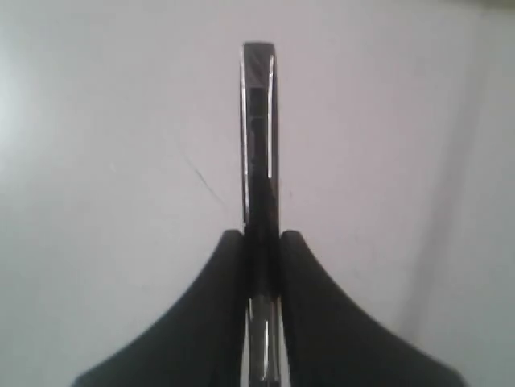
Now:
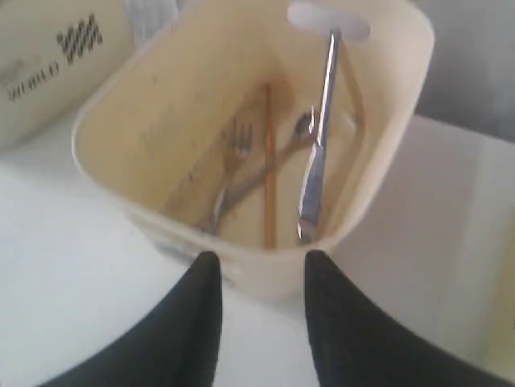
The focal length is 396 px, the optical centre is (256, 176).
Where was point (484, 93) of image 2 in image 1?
out of view
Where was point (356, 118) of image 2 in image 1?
out of view
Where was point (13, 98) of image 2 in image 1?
out of view
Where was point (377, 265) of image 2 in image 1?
out of view
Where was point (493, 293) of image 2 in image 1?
out of view
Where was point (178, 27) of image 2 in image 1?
out of view
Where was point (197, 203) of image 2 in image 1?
out of view
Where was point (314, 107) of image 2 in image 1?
out of view
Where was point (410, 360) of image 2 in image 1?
on the gripper
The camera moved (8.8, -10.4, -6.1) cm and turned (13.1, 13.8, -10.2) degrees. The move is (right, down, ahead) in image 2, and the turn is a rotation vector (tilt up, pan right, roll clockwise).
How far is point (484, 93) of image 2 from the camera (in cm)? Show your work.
Same point in image 1: out of view, so can't triangulate
Depth ≈ 45.0 cm
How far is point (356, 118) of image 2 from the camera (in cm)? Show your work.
Same point in image 1: out of view, so can't triangulate
Depth ≈ 41.4 cm
